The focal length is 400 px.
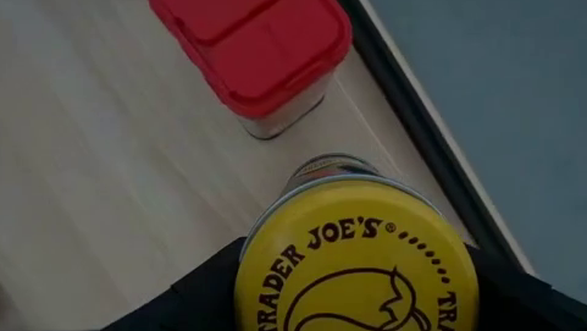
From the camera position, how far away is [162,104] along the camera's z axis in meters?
0.21

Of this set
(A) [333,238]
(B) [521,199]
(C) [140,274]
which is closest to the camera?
(A) [333,238]

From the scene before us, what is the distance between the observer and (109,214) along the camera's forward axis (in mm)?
205

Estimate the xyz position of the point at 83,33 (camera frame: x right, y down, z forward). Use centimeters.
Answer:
(-10.7, -6.7, 20.9)

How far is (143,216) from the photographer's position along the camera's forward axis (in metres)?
0.21

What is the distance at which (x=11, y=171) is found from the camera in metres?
0.20

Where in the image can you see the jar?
(355, 288)

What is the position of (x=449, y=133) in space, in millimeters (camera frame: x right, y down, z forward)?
(128, -26, 322)

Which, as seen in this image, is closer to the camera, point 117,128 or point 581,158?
point 117,128

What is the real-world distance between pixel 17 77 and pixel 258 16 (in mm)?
155

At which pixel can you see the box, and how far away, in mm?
[244, 25], 121 mm

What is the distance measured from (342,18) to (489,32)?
48.28 inches

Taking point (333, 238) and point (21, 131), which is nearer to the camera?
point (333, 238)

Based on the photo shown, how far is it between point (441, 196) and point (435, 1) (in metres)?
1.01

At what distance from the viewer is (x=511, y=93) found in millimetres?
1148

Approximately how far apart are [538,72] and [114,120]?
4.187ft

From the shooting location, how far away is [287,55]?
0.394ft

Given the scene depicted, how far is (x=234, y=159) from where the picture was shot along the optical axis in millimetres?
208

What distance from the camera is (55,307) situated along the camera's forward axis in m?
0.20
